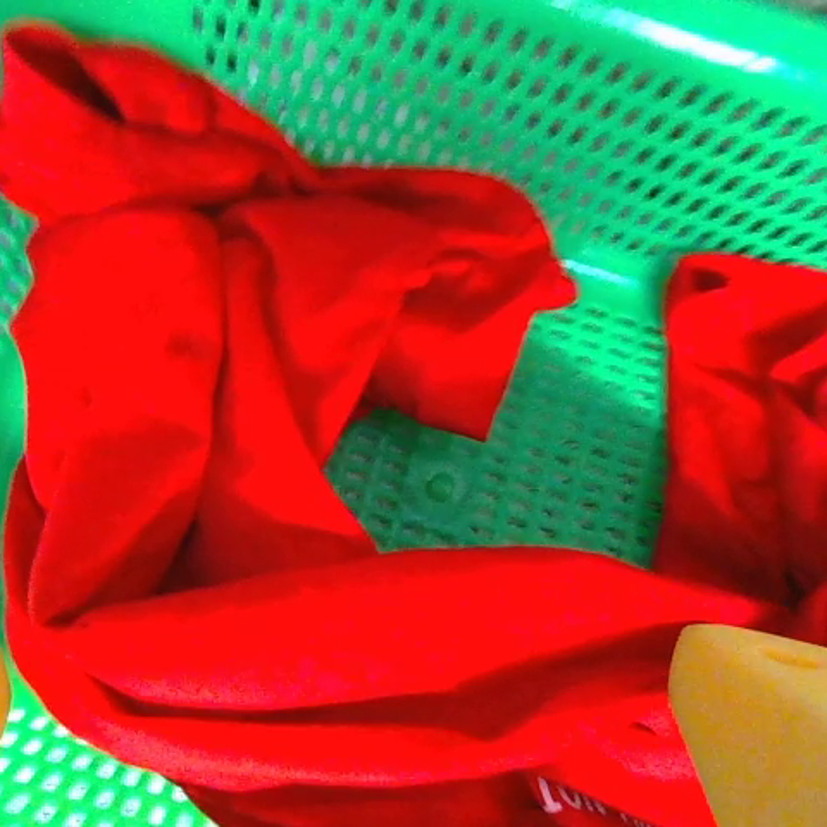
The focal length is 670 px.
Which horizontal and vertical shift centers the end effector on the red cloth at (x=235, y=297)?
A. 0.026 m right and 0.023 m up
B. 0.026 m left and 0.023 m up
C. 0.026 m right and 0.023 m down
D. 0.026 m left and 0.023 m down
B. 0.026 m left and 0.023 m up
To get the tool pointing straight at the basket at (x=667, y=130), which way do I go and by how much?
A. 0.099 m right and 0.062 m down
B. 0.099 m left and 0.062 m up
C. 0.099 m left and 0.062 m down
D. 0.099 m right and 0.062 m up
D. 0.099 m right and 0.062 m up
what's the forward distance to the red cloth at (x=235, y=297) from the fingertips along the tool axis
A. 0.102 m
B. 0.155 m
A. 0.102 m
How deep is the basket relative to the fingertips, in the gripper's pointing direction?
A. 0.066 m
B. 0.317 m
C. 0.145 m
C. 0.145 m
